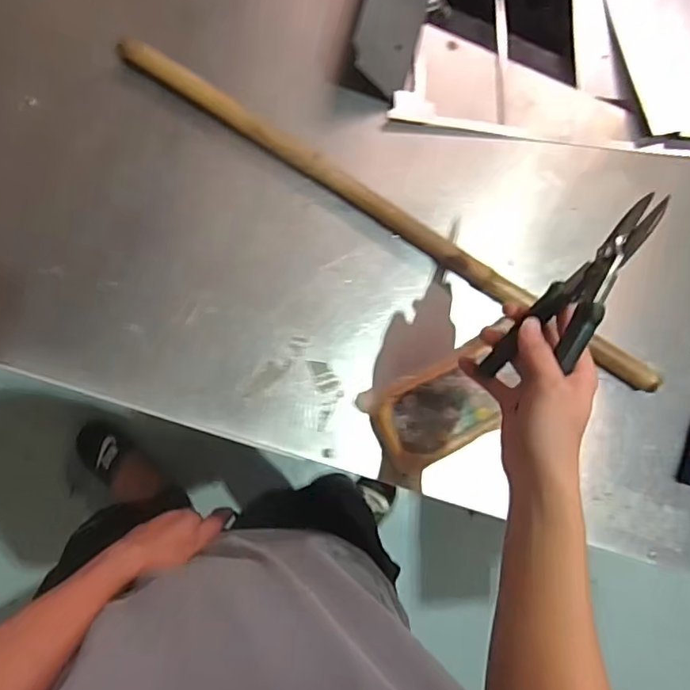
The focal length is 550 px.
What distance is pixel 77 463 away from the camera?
1.299 m

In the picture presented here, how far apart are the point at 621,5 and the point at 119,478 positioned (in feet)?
4.162

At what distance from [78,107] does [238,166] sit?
166mm

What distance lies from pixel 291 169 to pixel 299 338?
17.8cm

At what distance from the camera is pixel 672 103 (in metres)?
0.652

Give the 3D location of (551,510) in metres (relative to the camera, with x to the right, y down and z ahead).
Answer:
(0.155, 0.124, 0.432)

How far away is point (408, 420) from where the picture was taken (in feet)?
1.865

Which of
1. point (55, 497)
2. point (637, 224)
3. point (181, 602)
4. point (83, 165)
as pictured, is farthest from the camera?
point (55, 497)

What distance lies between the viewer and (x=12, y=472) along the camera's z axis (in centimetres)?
126.8

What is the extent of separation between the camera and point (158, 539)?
0.585 m

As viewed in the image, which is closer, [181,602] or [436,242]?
[181,602]

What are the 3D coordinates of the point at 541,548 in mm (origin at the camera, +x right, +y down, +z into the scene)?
(147, 152, 433)

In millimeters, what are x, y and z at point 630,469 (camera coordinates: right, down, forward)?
(324, 140, 655)

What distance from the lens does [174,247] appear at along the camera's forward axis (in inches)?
21.58

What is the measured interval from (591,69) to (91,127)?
0.581 metres

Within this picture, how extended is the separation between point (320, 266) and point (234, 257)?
91 mm

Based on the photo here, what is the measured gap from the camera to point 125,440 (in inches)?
50.03

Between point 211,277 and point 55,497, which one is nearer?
point 211,277

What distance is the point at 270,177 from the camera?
22.14 inches

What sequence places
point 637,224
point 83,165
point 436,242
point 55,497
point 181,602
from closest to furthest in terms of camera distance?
point 181,602, point 637,224, point 83,165, point 436,242, point 55,497

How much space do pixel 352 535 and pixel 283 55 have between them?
62.8cm

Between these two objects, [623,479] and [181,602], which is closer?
[181,602]

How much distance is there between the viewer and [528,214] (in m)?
0.626
